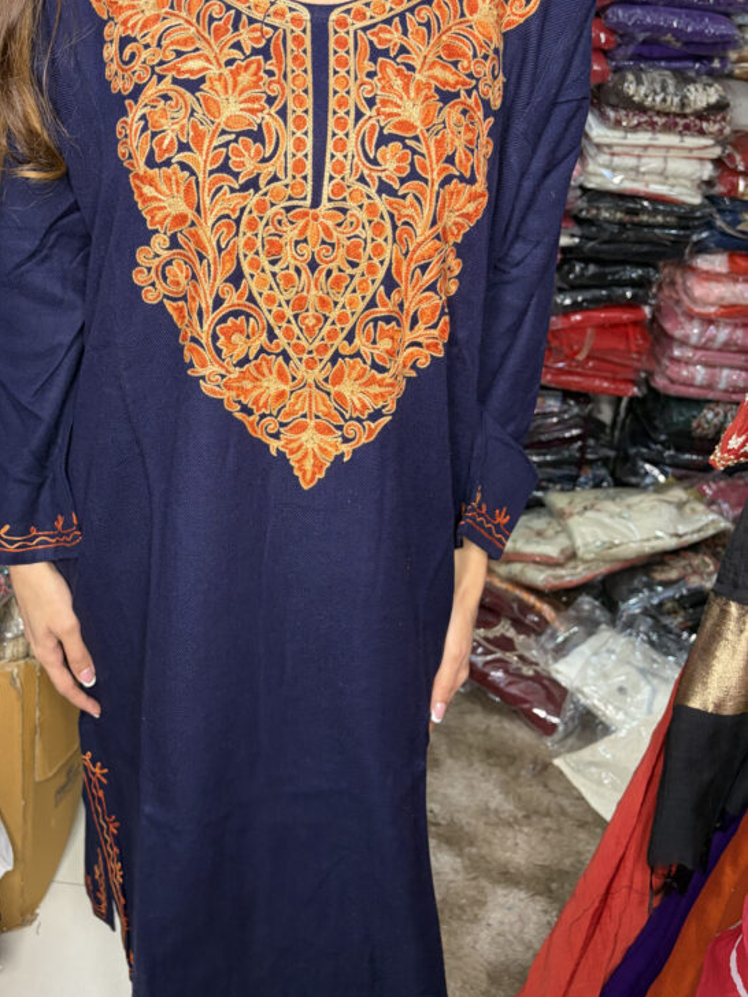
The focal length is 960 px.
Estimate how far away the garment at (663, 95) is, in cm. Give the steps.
Edges: (602, 87), (728, 102)
True size ≈ 26.6 cm
Apparent size = √((728 − 602)² + (102 − 87)²) = 127 px
Distance from the camera = focal length × true size ÷ apparent size = 960 × 26.6 ÷ 127 = 201.1 cm
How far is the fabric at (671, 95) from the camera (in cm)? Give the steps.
Edges: (602, 86), (728, 100)
True size ≈ 26.4 cm
Apparent size = √((728 − 602)² + (100 − 86)²) = 127 px
Distance from the camera = focal length × true size ÷ apparent size = 960 × 26.4 ÷ 127 = 199.6 cm
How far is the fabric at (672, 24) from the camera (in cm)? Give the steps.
Edges: (604, 20), (740, 32)
True size ≈ 28.1 cm
Apparent size = √((740 − 604)² + (32 − 20)²) = 137 px
Distance from the camera = focal length × true size ÷ apparent size = 960 × 28.1 ÷ 137 = 196.9 cm
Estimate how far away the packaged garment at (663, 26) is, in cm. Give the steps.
Edges: (604, 21), (740, 31)
True size ≈ 28.1 cm
Apparent size = √((740 − 604)² + (31 − 21)²) = 136 px
Distance from the camera = focal length × true size ÷ apparent size = 960 × 28.1 ÷ 136 = 198.4 cm
